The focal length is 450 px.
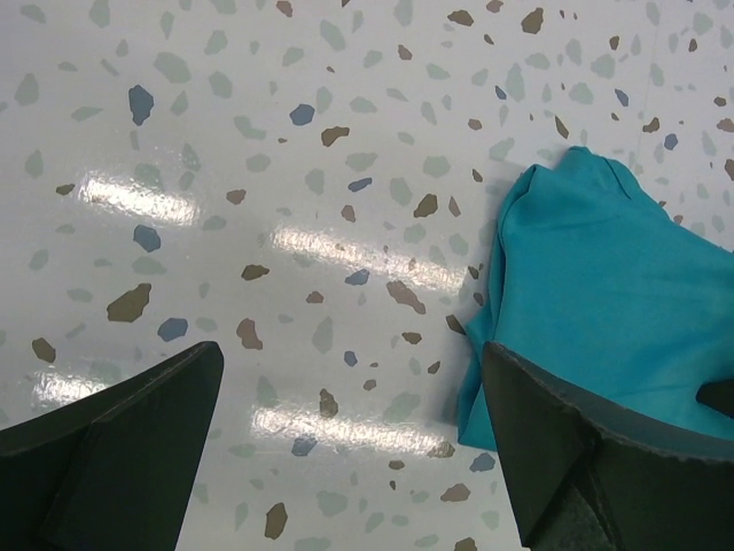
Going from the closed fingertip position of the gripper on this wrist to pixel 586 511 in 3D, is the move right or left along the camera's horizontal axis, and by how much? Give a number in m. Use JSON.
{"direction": "right", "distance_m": 0.046}

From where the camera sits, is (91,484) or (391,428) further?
(391,428)

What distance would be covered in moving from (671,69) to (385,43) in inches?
9.60

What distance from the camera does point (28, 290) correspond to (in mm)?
224

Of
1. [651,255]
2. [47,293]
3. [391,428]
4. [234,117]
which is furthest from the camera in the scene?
[651,255]

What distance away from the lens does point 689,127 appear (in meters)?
0.361

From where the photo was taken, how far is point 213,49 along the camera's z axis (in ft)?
0.835

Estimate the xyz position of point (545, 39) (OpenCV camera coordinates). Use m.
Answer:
(0.124, -0.174, 0.322)

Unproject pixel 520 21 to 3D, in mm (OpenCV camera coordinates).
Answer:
(104, -184, 316)

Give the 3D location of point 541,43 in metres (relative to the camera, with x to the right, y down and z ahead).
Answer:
(0.121, -0.171, 0.321)

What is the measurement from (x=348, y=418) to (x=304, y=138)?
17.1cm

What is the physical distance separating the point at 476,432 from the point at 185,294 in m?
0.185

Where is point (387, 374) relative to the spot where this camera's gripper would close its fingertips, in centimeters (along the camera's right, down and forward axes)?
(1.6, 3.5, 13.0)

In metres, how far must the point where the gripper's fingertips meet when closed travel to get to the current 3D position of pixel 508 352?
0.051

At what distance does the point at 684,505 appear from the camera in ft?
0.178

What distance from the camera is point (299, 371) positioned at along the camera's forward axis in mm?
263

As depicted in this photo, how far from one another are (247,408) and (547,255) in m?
0.208

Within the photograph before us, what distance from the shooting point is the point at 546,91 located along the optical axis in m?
0.320

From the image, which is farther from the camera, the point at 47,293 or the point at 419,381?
the point at 419,381

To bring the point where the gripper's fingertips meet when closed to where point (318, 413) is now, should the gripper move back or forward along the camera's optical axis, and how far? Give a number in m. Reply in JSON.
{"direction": "forward", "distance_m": 0.117}

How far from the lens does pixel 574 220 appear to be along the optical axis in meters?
0.291

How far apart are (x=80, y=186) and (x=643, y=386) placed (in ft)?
1.192

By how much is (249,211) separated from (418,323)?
12.3 centimetres

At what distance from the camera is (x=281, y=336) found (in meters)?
0.260

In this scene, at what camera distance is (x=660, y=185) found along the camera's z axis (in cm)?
34.9

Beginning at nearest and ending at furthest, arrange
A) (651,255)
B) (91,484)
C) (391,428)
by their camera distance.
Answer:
(91,484)
(391,428)
(651,255)

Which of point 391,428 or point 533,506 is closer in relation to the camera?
point 533,506
